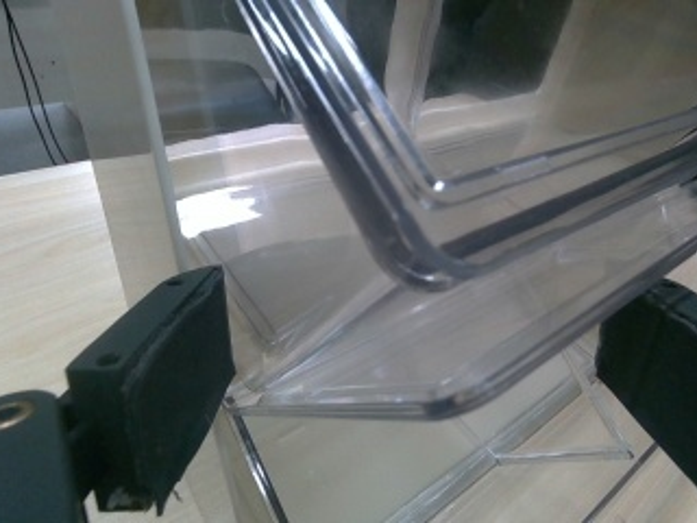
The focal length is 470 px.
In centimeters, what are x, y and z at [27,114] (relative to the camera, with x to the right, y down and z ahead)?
(-91.4, -41.9, 137.3)

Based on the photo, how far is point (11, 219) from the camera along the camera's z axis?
0.347m

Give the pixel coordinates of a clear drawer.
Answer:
(515,219)

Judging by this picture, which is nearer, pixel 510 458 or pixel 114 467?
pixel 114 467

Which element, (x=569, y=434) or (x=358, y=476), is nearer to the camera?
(x=358, y=476)

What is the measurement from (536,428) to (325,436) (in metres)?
0.122

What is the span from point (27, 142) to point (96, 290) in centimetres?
127.2

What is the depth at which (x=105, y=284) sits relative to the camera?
0.310m

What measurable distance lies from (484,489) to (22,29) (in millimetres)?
1504

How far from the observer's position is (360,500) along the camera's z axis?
22.4cm

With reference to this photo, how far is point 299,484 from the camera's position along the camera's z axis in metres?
0.227

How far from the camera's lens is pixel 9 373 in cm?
25.4

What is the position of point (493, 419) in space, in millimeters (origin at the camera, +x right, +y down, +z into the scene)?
(83, 90, 266)

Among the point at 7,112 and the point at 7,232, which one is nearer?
the point at 7,232

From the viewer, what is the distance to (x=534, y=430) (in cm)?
26.5

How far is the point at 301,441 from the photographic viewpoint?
0.243 metres

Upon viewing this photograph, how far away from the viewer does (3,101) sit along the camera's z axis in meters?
1.291

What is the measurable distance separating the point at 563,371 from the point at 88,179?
387 millimetres
